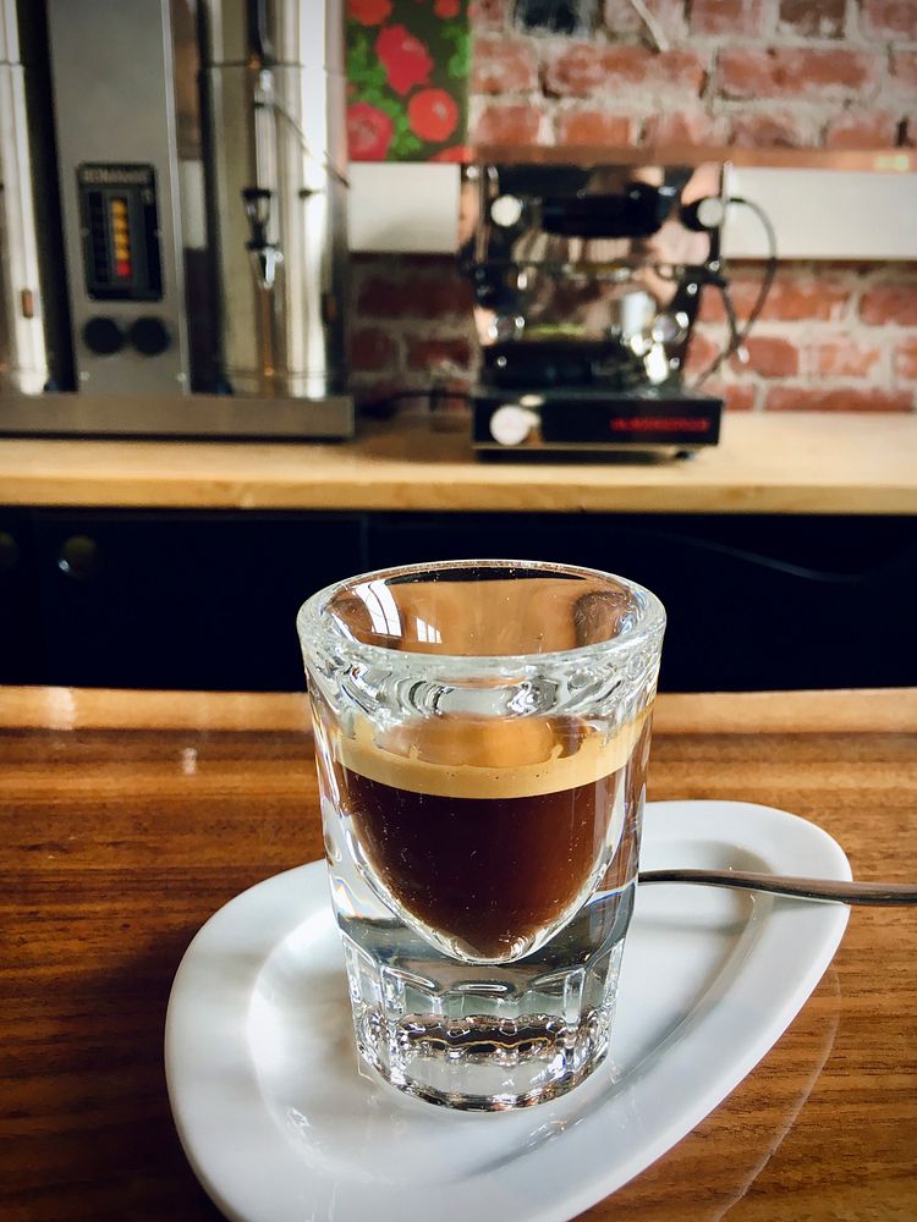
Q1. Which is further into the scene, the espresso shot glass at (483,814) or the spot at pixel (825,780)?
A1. the spot at pixel (825,780)

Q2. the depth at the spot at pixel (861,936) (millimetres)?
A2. around 252 millimeters

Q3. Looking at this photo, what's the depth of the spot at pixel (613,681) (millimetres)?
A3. around 237 millimeters

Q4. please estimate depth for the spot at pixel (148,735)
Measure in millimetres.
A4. around 296 millimeters

